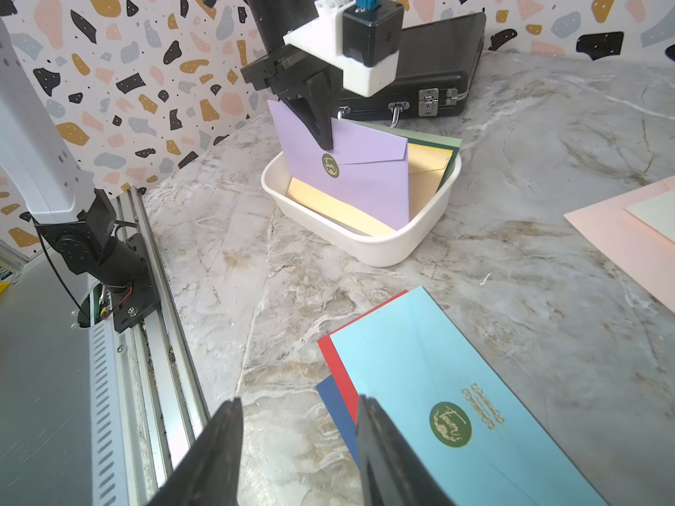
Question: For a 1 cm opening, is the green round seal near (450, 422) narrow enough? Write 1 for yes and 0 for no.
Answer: 0

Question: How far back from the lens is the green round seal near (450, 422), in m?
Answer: 0.229 m

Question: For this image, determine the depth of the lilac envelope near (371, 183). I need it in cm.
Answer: 31.1 cm

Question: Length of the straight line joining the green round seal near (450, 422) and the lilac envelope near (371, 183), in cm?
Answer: 21.9 cm

